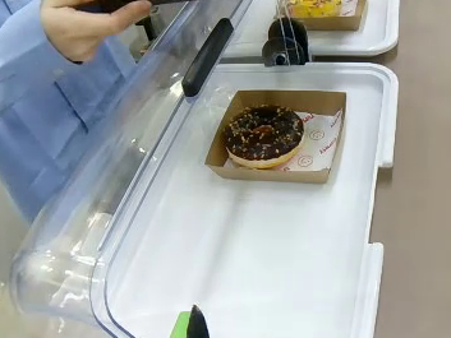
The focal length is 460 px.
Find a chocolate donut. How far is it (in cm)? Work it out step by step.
Position in the image: (265, 135)
Edges: (224, 136), (302, 136)
Span in the image = 302 − 224 = 78 px
Real span ≈ 9.1 cm
Depth = focal length × real span ÷ span in the image = 460 × 9.1 ÷ 78 = 53.7 cm
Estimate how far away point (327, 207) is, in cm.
47.8
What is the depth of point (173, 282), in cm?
44.1
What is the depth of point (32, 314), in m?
0.283
